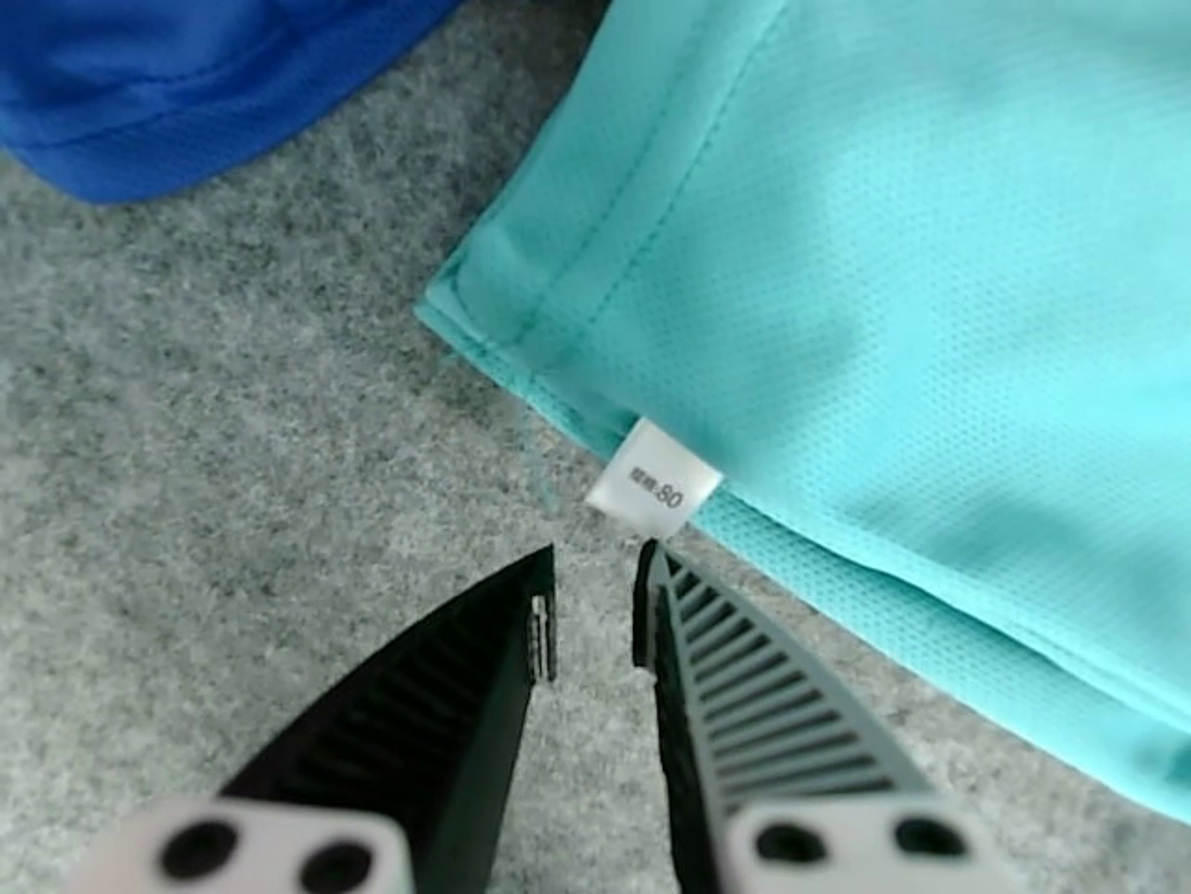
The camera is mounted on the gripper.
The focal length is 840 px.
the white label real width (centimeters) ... 1.5
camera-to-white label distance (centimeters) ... 13.0
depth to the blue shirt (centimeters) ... 11.6
